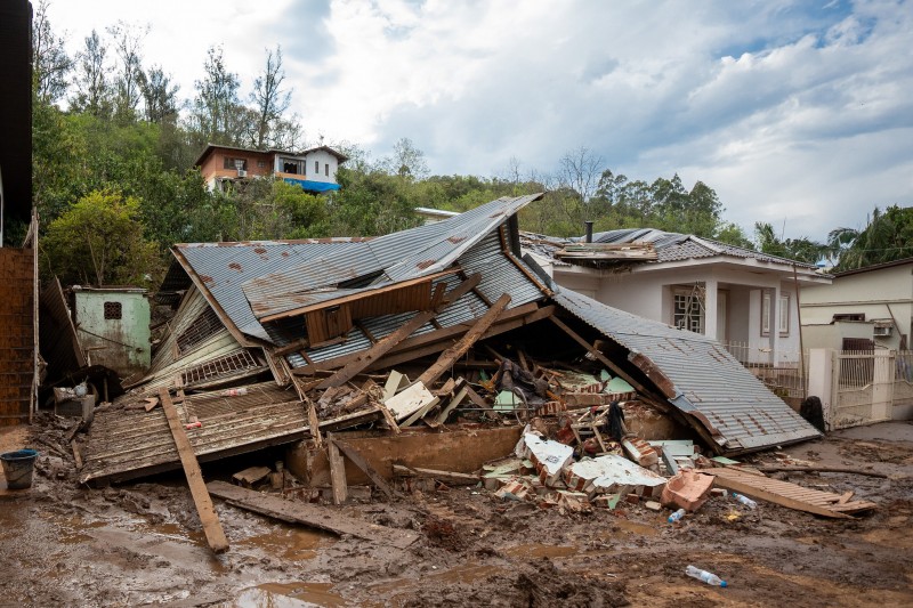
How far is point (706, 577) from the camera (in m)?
5.531
